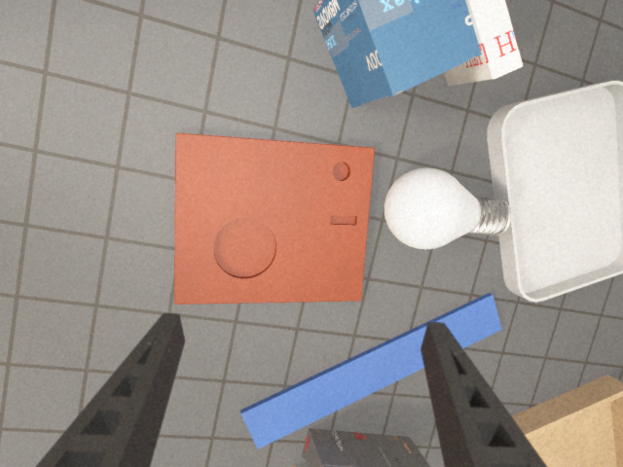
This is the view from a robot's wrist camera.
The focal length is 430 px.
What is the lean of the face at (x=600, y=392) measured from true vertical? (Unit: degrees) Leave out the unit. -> 0
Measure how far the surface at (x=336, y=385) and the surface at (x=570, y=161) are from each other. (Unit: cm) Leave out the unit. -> 25.1
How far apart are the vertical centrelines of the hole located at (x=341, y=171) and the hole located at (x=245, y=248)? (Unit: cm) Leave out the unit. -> 8.1
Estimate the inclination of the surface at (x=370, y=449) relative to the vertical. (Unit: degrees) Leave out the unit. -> 0
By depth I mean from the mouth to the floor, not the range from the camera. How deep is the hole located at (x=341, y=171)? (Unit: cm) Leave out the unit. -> 0.6
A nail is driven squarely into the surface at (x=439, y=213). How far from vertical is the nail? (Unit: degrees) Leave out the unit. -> 10
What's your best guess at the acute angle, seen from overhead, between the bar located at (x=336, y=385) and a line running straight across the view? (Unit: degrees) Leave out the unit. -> 20
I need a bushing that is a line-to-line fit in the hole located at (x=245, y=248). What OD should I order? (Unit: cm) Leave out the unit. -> 4.1
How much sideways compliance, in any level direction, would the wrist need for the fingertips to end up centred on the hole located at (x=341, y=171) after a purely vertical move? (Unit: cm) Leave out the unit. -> 7.3
